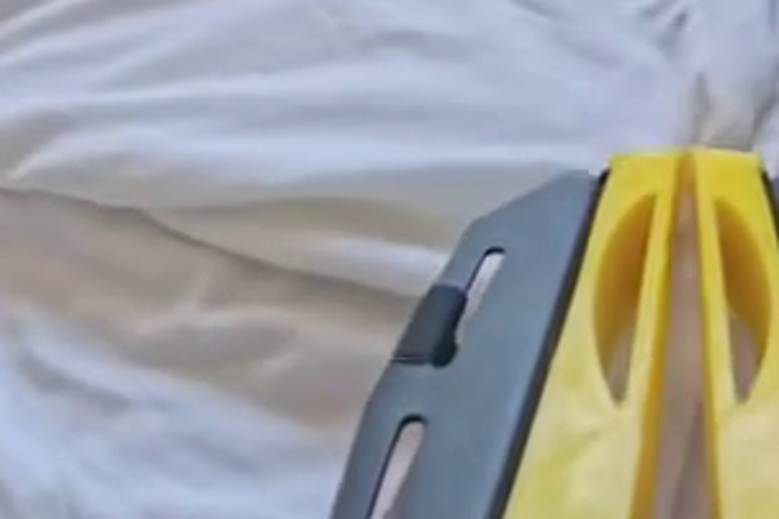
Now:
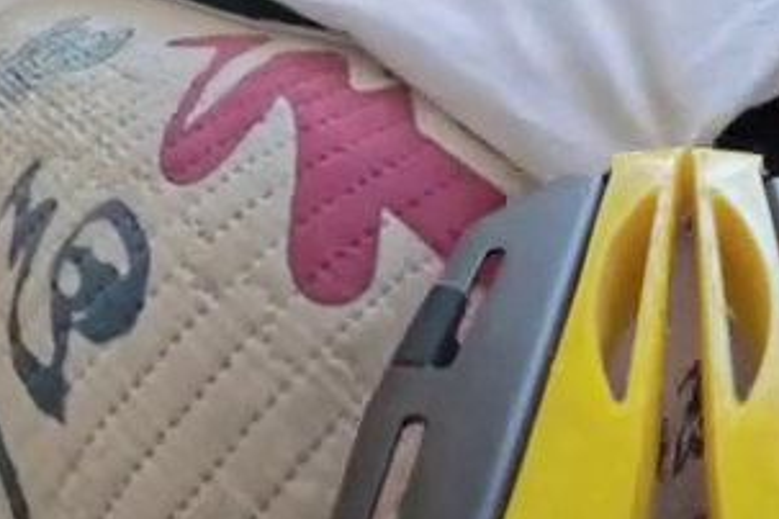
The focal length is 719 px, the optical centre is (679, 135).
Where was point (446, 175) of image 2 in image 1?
out of view
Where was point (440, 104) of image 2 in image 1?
out of view
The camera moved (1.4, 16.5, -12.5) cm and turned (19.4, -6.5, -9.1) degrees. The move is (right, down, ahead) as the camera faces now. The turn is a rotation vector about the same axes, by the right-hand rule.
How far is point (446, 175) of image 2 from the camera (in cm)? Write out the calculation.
In image 1: out of view, so can't triangulate
Depth by eye ~ 23.8 cm
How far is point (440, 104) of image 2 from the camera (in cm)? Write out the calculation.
In image 1: out of view, so can't triangulate
Depth by eye ~ 26.6 cm
